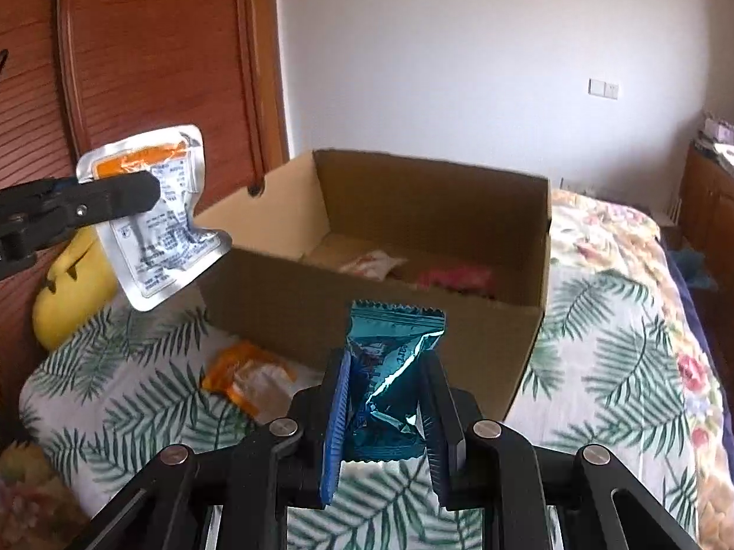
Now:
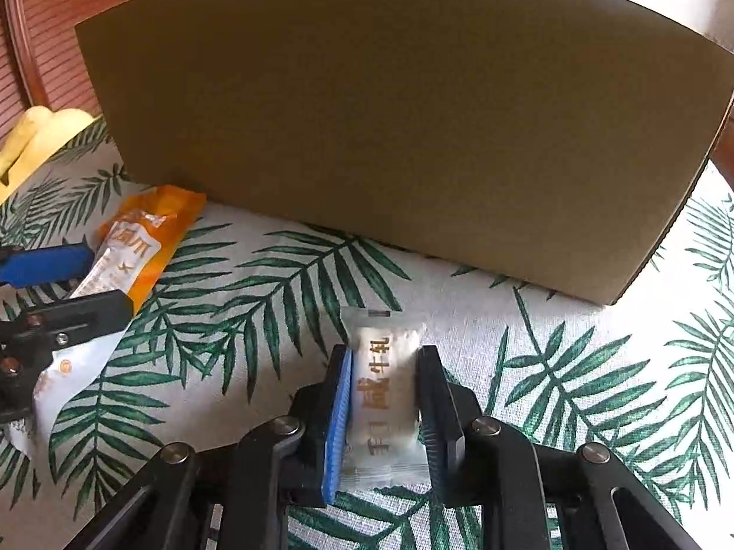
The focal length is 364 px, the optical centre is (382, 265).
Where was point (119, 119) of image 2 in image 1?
[213, 295]
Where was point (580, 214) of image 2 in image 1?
[465, 382]
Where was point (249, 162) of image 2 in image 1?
[300, 342]
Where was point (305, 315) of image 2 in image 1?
hidden
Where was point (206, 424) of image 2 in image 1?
hidden
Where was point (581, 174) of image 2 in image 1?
[460, 366]
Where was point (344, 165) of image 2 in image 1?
hidden
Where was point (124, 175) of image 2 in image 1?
[208, 319]
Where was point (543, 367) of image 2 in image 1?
hidden
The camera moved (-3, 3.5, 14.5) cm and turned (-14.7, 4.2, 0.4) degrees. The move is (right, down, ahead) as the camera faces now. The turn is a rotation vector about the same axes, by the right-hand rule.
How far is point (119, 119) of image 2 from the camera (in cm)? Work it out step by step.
In image 1: (213, 295)
Lens distortion: too large to triangulate
Depth by eye: about 16.1 cm
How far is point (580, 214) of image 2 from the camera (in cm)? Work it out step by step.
In image 1: (465, 382)
Lens distortion: too large to triangulate
Depth by eye: about 11.6 cm
